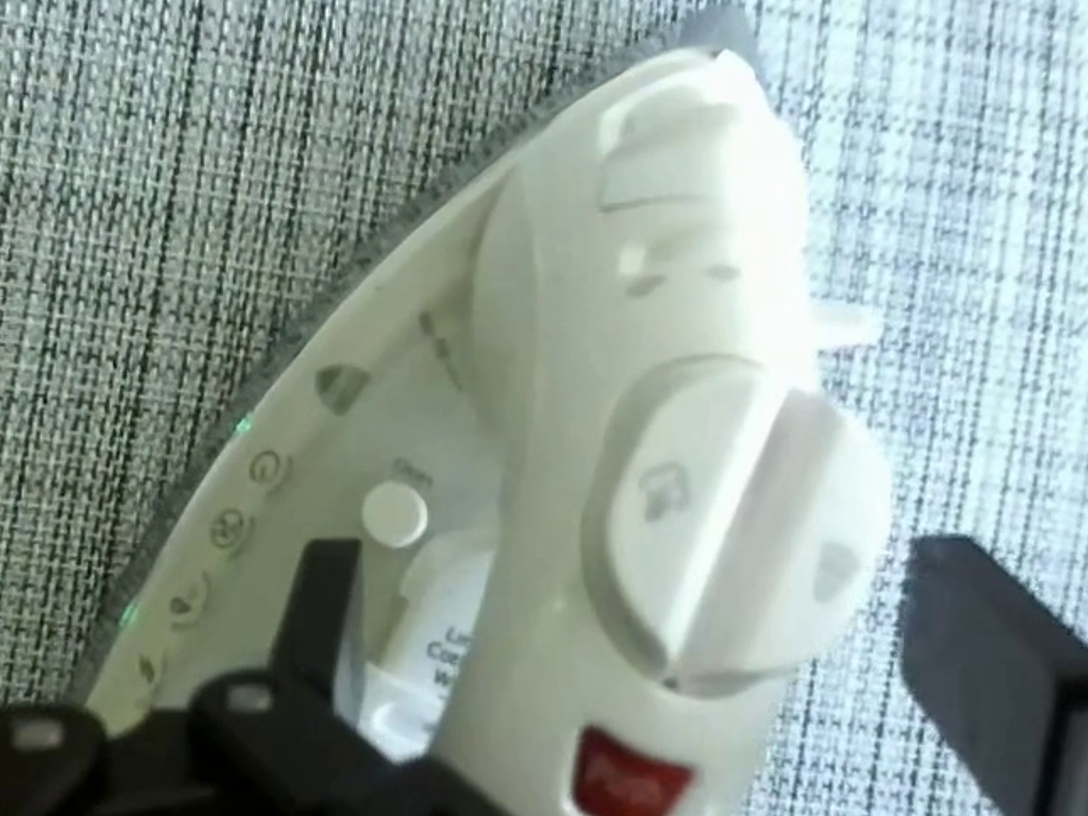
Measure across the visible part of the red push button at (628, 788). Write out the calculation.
Actual size ≈ 1.0 cm
Endpoints: (575, 765), (673, 807)
Size in pixels = √((673 - 575)² + (807 - 765)²) = 107 px
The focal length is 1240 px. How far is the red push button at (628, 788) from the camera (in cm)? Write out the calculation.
Depth = focal length × actual size / size in pixels = 1240 × 1.0 / 107 = 11.6 cm
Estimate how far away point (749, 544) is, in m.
0.121
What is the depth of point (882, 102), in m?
0.252
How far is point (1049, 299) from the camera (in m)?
0.259
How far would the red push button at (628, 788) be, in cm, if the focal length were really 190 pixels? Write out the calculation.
Depth = focal length × actual size / size in pixels = 190 × 1.0 / 107 = 1.8 cm
